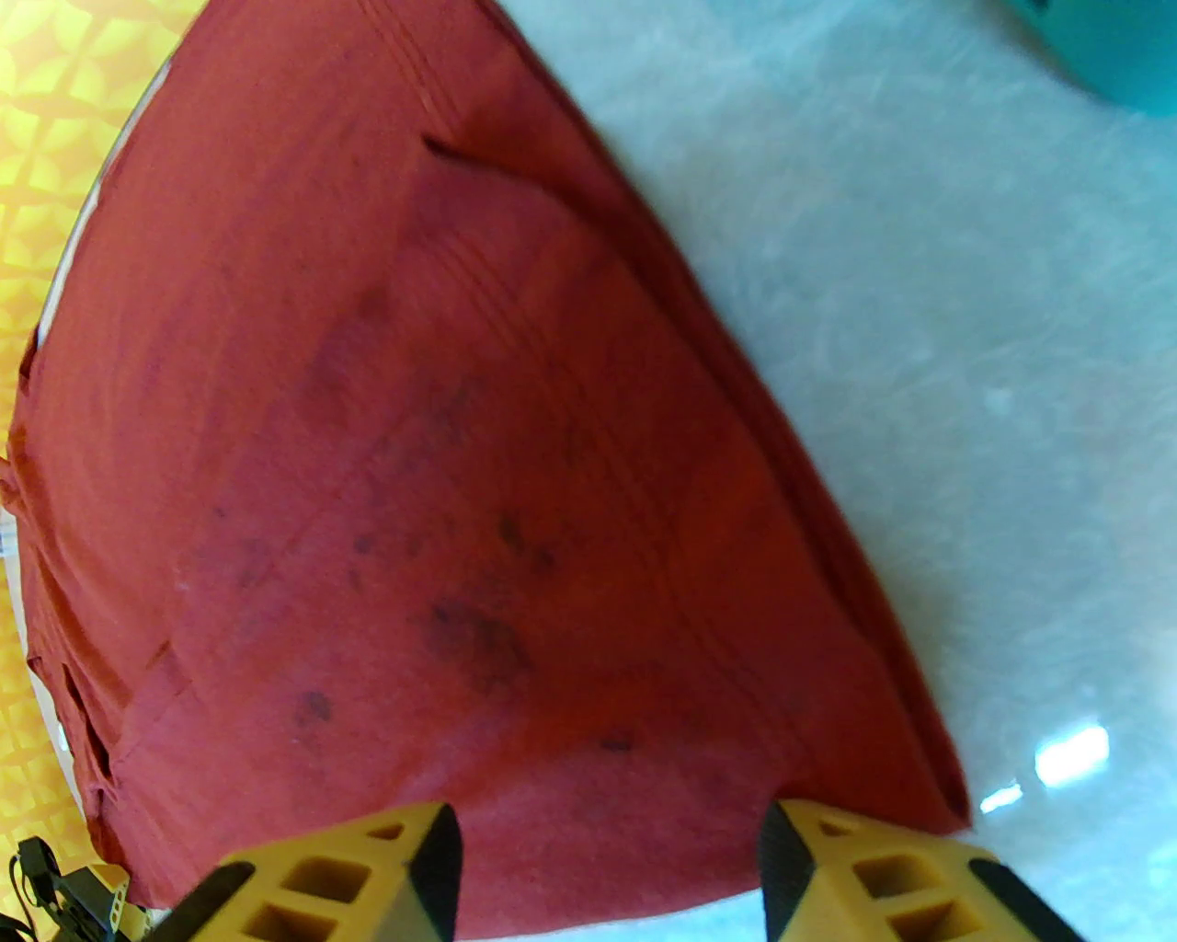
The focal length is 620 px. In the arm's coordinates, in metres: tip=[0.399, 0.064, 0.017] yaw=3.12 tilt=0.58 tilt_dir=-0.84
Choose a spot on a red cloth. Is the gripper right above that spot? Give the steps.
Red cloth: at (402, 482)
Spot straight below the gripper: (633, 775)
Offset right in the picture ~ -0.048 m
Offset up in the picture ~ 0.052 m
Picture right, in the arm's axes = (cos(yaw), sin(yaw)) = (cos(3.12), sin(3.12)) = (-1.000, 0.022)
Picture up, in the arm's axes = (-sin(yaw), cos(yaw)) = (-0.022, -1.000)
Move = offset right * picture right + offset up * picture up = -0.048 * (-1.000, 0.022) + 0.052 * (-0.022, -1.000) = (0.047, -0.053) m
New position = tip + move = (0.399, 0.064) + (0.047, -0.053) = (0.446, 0.011) m
Length of the move = sqrt(0.047**2 + (-0.053)**2) = 0.071 m
Lined up (within 0.02 m)? 0.071 >= 0.02, so no
